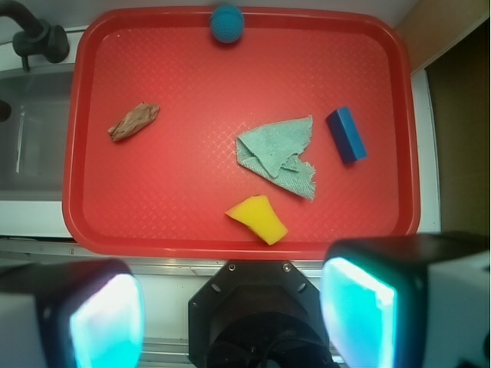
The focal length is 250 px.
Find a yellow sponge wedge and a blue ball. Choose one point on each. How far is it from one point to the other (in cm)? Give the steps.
Yellow sponge wedge: at (258, 218), depth ≈ 25.7 cm
Blue ball: at (228, 22), depth ≈ 27.6 cm
Offset across the image ≈ 22.0 cm
Depth offset = 27.6 − 25.7 = 1.9 cm
Distance = √(offset across the image² + depth offset²) = √(22.0² + 1.9²) = 22.1 cm
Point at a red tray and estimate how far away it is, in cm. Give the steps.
Location: (153, 223)
Edge pixels: (68, 131), (415, 136)
Apparent span = √((415 − 68)² + (136 − 131)²) = 347 px
True span ≈ 40.2 cm
Depth = focal length × true span / apparent span = 250 × 40.2 / 347 = 29.0 cm
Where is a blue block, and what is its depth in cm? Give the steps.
Location: (346, 135)
Edge pixels: (335, 110), (356, 160)
Apparent span = √((356 − 335)² + (160 − 110)²) = 54 px
True span ≈ 6.0 cm
Depth = focal length × true span / apparent span = 250 × 6.0 / 54 = 27.8 cm
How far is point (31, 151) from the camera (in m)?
0.291
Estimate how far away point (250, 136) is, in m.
0.282
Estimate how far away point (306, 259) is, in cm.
27.2
